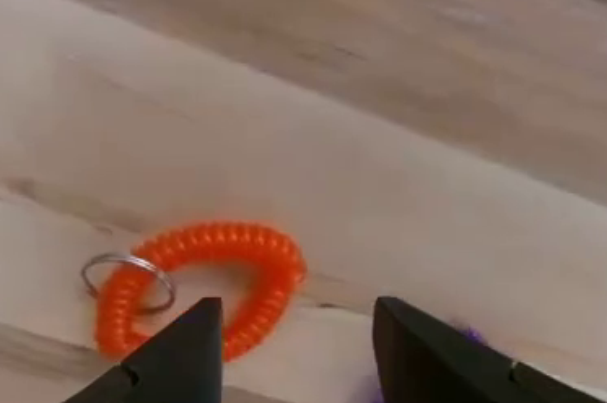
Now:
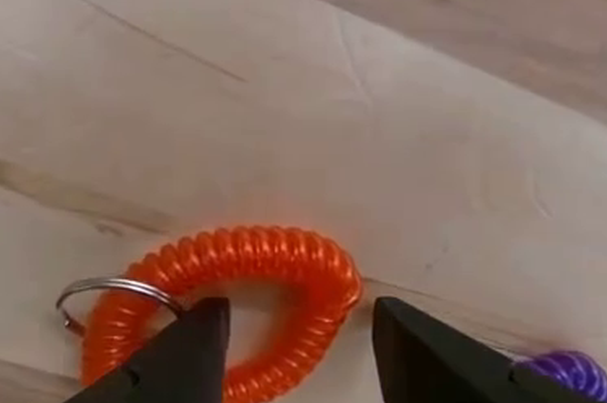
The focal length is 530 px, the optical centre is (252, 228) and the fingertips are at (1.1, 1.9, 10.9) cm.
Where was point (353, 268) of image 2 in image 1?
[299, 254]
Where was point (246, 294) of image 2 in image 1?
[213, 274]
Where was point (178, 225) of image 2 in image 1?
[157, 225]
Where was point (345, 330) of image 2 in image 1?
[293, 302]
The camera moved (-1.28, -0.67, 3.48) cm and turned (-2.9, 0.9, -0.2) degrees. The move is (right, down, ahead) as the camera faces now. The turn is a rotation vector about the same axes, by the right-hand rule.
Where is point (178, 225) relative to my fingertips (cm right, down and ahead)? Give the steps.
Match in image 1: (157, 225)
Lens distortion: small
Without the rotation = (157, 225) rotated by (2.9, -0.9, 0.2) degrees = (148, 198)
Disparity in x = 148 − 178 = -30 px
Pixels from centre = 148 − 252 = -104 px
Depth = (focal length × move right − pixels from centre × move ahead) ÷ disparity = (530 × (-1.28) − (-104) × 3.48) ÷ (-30) = (-678.4 − (-361.92)) ÷ (-30) = -316.48 ÷ (-30) = 10.5 cm
Right of the camera = (x − centre x) × depth ÷ focal length = (178 − 252) × 10.5 ÷ 530 = -1.5 cm
Down from the camera = (y − centre y) × depth ÷ focal length = (225 − 228) × 10.5 ÷ 530 = -0.1 cm
Offset = (right, down, depth) − fingertips = (-1.5, -0.1, 10.5) − (1.1, 1.9, 10.9) = (-2.6, -2.0, -0.4) cm
Would closing now pinch that exact spot? no
